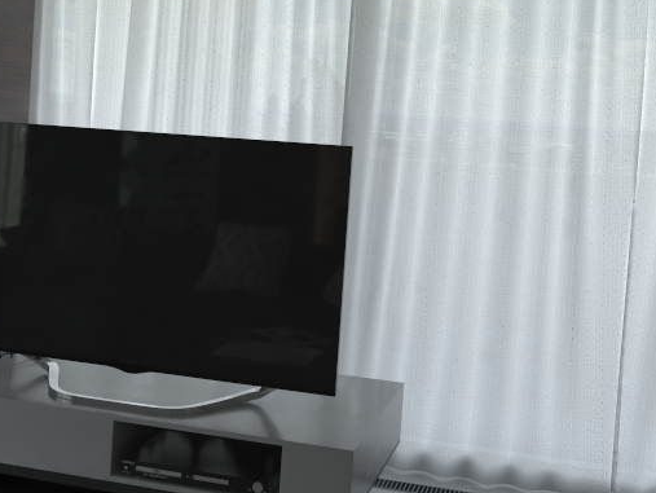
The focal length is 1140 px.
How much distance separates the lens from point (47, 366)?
11.7 feet

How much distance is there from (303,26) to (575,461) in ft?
6.43

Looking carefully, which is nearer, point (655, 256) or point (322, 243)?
point (322, 243)

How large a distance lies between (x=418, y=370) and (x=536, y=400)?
0.45 metres

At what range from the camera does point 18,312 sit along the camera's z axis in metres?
3.43

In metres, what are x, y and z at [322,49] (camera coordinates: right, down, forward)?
(-0.02, -0.78, 4.52)

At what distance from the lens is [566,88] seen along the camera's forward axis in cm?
435

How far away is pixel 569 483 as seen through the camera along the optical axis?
4453 mm

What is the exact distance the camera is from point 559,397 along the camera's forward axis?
444cm

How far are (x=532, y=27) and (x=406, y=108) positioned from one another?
1.84 ft

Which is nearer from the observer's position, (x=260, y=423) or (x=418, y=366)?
(x=260, y=423)

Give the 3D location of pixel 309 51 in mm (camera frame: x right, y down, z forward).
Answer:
(-72, -787, 4573)

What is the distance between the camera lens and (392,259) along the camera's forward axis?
454 centimetres

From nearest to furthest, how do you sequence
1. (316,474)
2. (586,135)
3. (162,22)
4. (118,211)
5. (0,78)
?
(316,474) < (118,211) < (0,78) < (586,135) < (162,22)

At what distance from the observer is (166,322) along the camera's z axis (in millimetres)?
3332

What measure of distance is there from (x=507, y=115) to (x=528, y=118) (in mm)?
80

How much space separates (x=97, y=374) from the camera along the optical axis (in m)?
3.63

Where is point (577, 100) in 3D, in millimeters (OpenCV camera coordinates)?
(918, -543, 4287)

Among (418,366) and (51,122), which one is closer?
(418,366)

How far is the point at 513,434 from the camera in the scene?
451cm

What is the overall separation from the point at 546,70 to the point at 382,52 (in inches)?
24.9

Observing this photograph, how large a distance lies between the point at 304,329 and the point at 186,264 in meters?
0.39

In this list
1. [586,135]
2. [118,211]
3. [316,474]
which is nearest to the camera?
[316,474]
